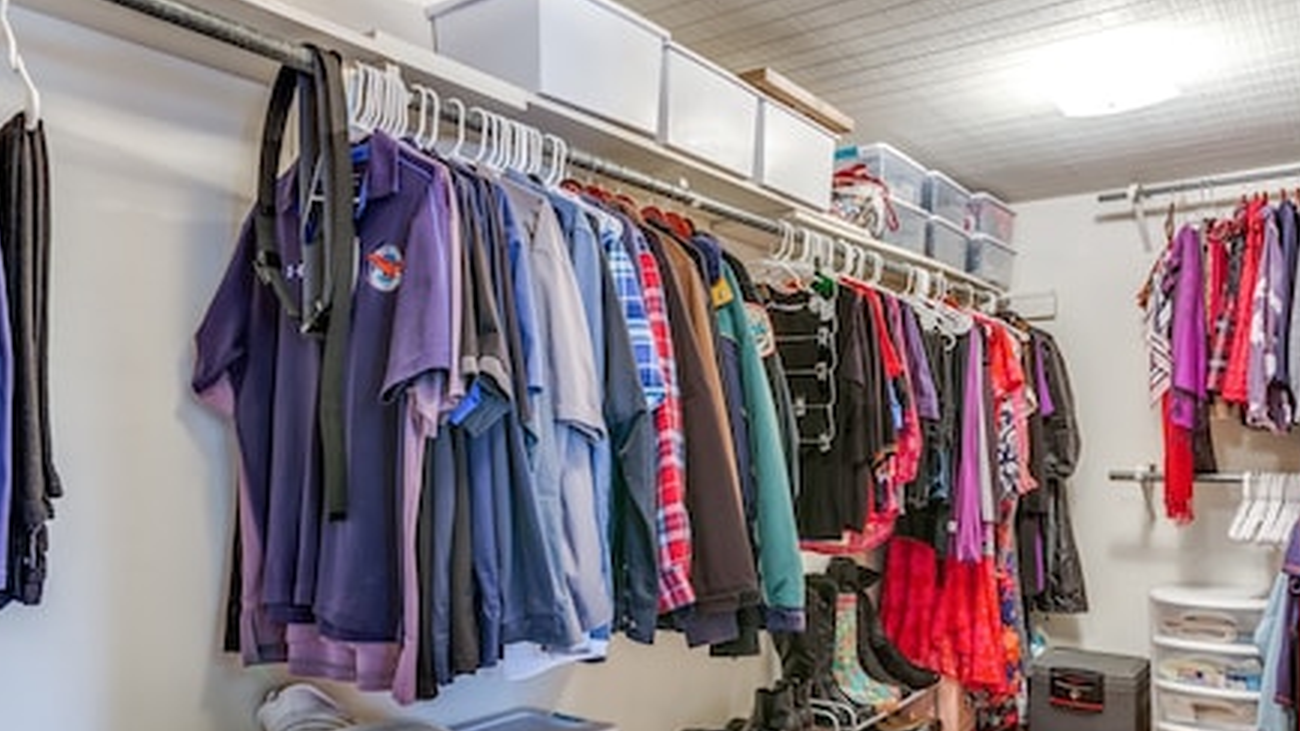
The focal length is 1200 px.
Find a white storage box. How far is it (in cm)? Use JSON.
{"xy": [558, 46], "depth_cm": 191.6}
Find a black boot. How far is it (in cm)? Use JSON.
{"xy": [819, 636], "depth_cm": 291.3}
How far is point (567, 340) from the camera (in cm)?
170.0
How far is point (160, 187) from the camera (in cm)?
173.8
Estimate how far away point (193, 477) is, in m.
1.748
